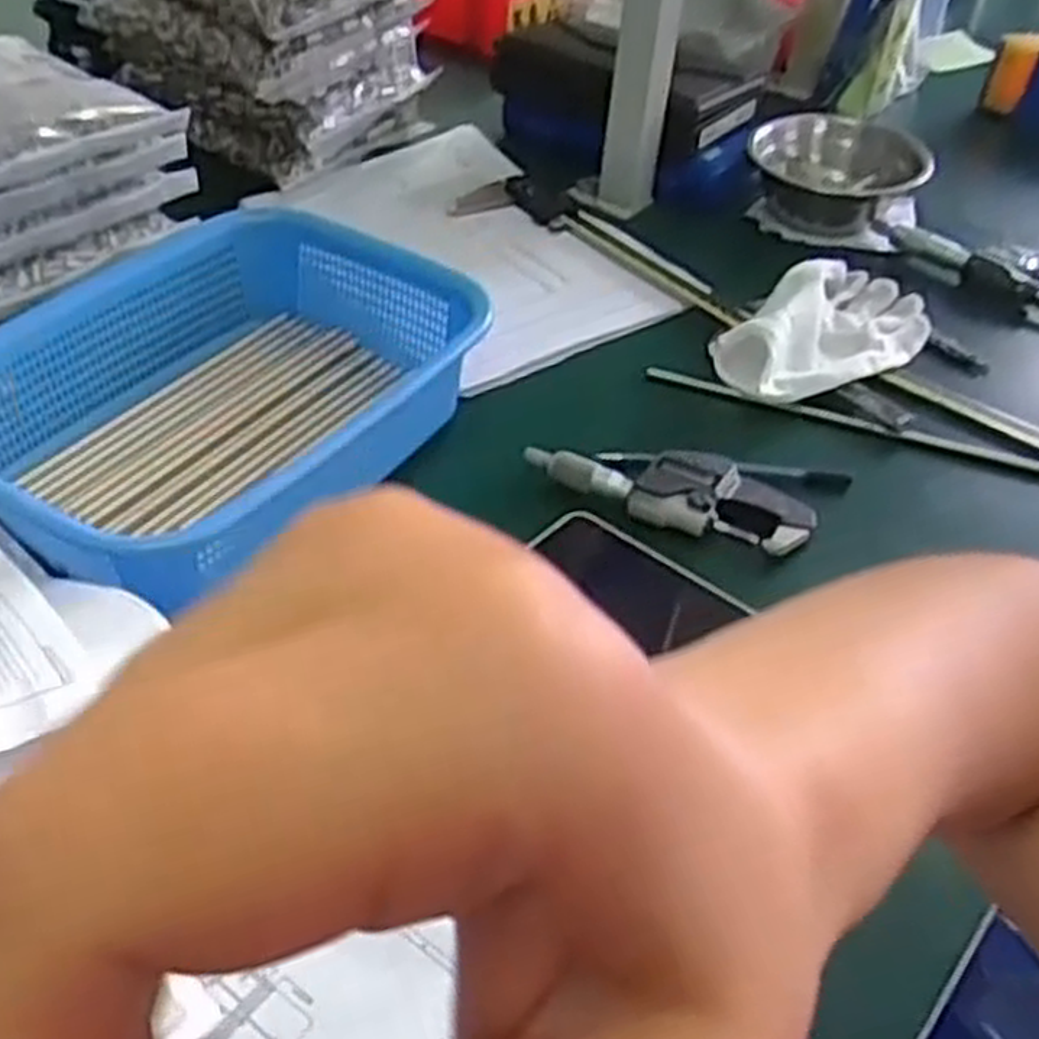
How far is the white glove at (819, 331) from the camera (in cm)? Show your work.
Edge pixels: (711, 366), (921, 297)
Physical size: about 14.1 cm
Size in pixels = sqrt((921 - 711)^2 + (366 - 297)^2) = 221 px
Focal length: about 1100 px
Distance = focal length * physical size / size in pixels = 1100 * 14.1 / 221 = 70.2 cm
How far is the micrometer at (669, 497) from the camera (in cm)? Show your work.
Edge pixels: (524, 453), (817, 524)
Physical size: about 16.6 cm
Size in pixels = sqrt((817 - 524)^2 + (524 - 453)^2) = 301 px
Distance = focal length * physical size / size in pixels = 1100 * 16.6 / 301 = 60.7 cm
